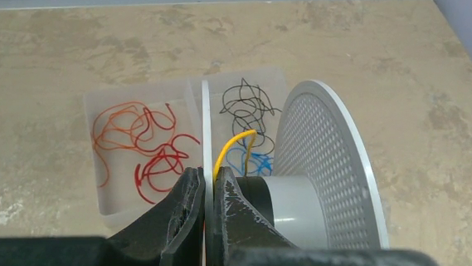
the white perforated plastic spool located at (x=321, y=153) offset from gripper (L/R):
2 inches to the right
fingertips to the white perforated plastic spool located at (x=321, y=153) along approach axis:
1 inch
